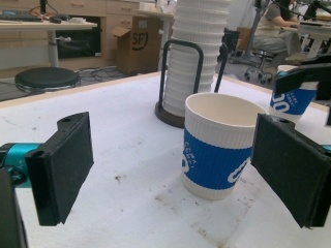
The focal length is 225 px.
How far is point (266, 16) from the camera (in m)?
2.72
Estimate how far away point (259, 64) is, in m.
3.40
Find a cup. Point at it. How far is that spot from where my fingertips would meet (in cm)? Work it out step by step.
Where the fingertips would meet: pixel (171, 138), depth ~ 11.4 cm
Cup: pixel (219, 144), depth ~ 19.0 cm
Ahead = object depth - fingertip depth = 19.0 - 11.4 = 7.6 cm
Right of the fingertips ~ 4.8 cm
Down from the fingertips ~ 1.0 cm
Distance = sqrt(ahead**2 + right**2 + down**2) = sqrt(7.6**2 + 4.8**2 + 1.0**2) = 9.0 cm
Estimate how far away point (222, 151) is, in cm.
19.4
